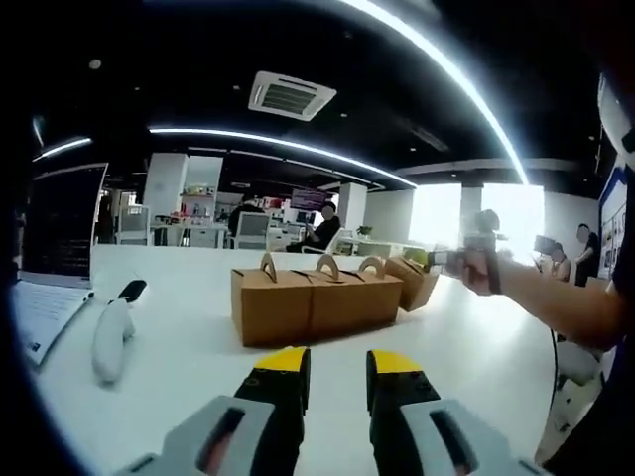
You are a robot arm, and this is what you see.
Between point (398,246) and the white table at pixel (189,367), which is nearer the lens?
the white table at pixel (189,367)
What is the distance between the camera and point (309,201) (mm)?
3313 mm
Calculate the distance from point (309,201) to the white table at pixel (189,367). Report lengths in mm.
3311 mm
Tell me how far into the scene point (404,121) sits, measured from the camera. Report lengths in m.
2.555 m
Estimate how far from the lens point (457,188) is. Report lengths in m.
4.134 m
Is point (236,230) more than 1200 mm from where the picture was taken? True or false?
true
